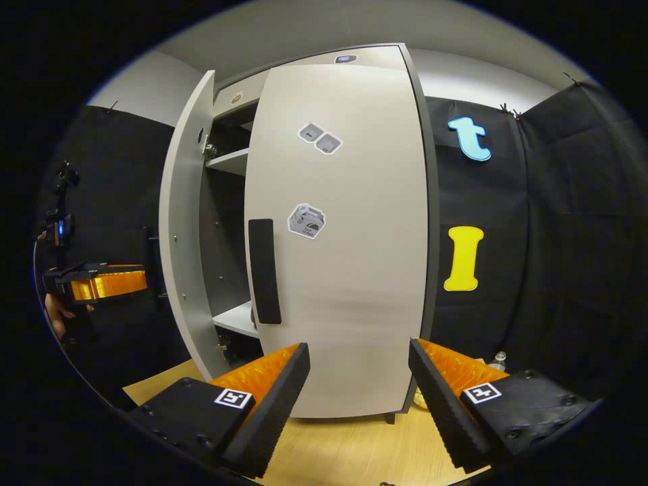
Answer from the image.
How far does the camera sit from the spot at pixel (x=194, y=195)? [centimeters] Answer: 43.2 cm
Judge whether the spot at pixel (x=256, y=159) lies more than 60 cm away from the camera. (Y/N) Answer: N
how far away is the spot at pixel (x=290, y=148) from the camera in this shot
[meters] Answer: 0.266 m
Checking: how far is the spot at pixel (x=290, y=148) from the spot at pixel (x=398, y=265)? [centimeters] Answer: 22.7 cm
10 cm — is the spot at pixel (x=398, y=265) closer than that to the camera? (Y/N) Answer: N
